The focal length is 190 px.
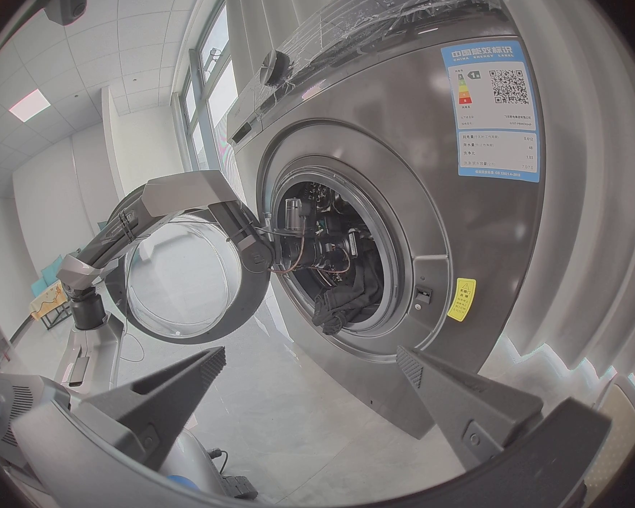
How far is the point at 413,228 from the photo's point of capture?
18.7cm

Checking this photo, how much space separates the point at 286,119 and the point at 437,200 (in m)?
0.240

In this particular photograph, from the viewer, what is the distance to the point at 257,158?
1.189ft

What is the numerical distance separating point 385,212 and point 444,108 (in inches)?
4.87

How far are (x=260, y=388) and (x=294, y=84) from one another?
0.795 m

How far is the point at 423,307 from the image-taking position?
0.210m

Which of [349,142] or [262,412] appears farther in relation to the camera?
[262,412]

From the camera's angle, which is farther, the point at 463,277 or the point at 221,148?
the point at 221,148

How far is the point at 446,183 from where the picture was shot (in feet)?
0.452

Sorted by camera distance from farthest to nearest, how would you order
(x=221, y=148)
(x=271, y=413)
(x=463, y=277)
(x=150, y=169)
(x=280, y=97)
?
1. (x=150, y=169)
2. (x=221, y=148)
3. (x=271, y=413)
4. (x=280, y=97)
5. (x=463, y=277)

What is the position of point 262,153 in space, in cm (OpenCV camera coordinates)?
(-11.0, -20.3, 34.0)

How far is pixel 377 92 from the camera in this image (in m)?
0.140

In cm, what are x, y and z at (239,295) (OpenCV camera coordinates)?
(-19.8, 10.7, 45.0)

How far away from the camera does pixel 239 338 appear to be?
780 mm

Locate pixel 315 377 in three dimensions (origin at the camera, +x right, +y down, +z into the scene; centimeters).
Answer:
(-0.4, 42.3, 57.0)

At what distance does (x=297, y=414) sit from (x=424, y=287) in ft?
1.787

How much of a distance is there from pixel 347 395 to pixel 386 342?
0.353 metres

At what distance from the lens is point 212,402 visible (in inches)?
19.42

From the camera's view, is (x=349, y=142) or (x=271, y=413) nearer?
(x=349, y=142)

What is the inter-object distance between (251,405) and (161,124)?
4.436m

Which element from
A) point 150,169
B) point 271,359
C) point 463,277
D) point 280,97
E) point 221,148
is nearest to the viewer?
point 463,277

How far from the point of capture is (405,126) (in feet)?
0.460

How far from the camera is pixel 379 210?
214mm
